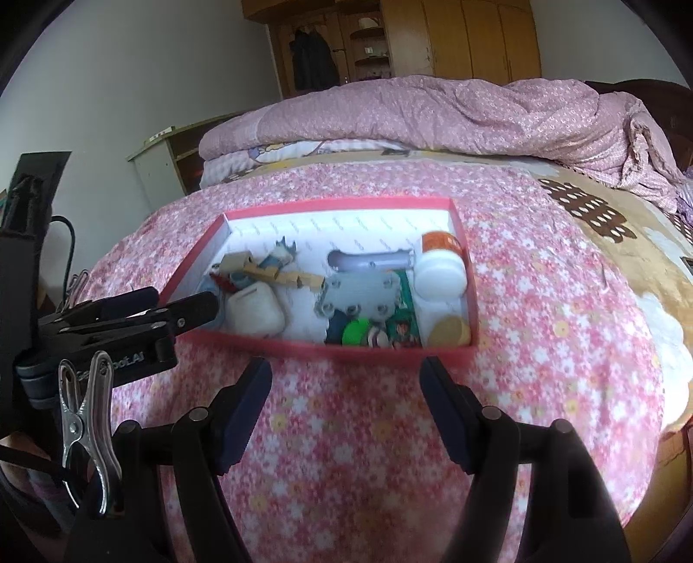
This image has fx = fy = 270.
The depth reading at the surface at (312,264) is 261 mm.
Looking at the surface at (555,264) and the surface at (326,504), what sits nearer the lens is the surface at (326,504).
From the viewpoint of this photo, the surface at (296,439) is 155 mm away.
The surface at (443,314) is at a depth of 197 mm.
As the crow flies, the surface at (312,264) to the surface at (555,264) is 236 mm.
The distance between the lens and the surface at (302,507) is 123 mm.
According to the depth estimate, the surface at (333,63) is 2366 mm from the camera.
